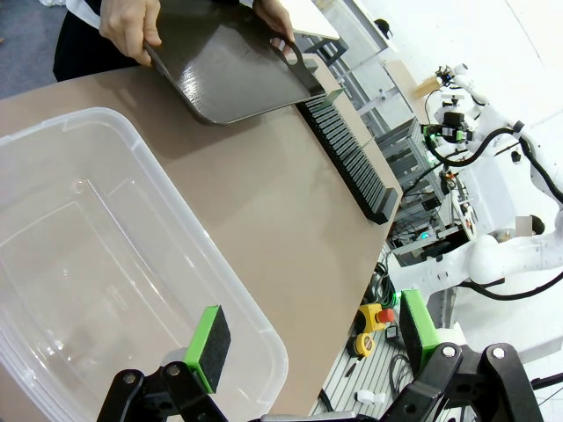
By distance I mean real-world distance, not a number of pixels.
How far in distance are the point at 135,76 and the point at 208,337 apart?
1.542 feet

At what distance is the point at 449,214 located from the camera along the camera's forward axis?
2511 millimetres

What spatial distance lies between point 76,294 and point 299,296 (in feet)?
1.152

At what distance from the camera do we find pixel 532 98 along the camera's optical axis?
282.7 cm

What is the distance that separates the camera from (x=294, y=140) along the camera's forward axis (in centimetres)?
71.2

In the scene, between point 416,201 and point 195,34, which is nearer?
point 195,34

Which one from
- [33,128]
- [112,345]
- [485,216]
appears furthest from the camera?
[485,216]

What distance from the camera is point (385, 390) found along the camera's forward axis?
0.830 metres

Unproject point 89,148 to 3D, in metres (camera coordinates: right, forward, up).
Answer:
(-0.203, 0.291, 0.072)

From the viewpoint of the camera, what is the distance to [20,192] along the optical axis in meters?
0.255

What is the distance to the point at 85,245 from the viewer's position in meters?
0.303

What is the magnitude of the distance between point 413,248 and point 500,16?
312.3 centimetres

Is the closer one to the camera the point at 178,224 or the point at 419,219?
the point at 178,224

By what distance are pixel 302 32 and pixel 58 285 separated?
1.115 metres

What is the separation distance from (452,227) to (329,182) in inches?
88.64

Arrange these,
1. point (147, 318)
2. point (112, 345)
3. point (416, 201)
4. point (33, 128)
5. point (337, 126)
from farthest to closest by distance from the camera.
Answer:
point (416, 201) → point (337, 126) → point (147, 318) → point (112, 345) → point (33, 128)

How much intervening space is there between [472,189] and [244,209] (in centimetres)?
252.9

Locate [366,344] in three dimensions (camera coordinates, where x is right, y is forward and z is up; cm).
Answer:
(23.3, 80.5, -35.2)

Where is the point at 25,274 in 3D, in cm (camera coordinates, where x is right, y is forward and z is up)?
(-25.4, 24.1, -5.9)

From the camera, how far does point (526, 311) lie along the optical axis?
8.652ft

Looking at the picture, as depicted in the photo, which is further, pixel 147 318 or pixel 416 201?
pixel 416 201

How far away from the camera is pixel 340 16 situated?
10.492ft

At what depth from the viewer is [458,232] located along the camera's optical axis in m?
2.463
